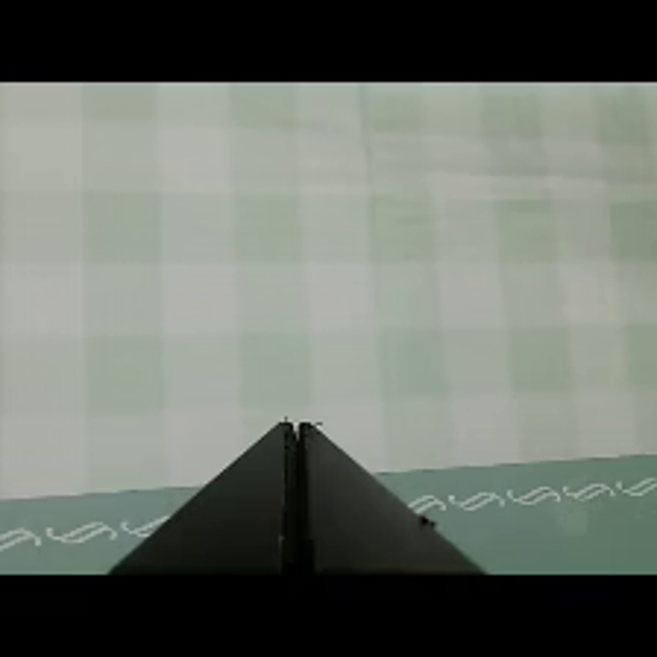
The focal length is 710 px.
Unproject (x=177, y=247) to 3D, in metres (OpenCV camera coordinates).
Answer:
(-0.069, -0.049, 0.377)

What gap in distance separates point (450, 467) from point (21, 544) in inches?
8.77

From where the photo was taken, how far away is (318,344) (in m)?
0.38

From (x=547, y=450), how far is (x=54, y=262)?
289mm

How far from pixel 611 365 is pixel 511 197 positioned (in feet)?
0.38

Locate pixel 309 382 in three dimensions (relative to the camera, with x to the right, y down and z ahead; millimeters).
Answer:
(2, 23, 380)

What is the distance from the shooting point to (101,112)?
0.38m

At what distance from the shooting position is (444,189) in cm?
41.8

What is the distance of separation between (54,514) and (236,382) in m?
0.11

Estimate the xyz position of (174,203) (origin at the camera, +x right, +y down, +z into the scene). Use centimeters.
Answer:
(-7.1, -7.4, 38.1)

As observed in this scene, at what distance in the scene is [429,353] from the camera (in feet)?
1.30

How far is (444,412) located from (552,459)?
7.0cm

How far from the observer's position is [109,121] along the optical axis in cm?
38.2

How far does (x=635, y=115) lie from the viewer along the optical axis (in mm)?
457

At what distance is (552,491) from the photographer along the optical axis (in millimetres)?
399

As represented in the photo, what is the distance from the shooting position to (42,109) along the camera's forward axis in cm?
37.5

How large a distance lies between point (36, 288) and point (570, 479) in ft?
1.02

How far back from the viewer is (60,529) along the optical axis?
340 millimetres
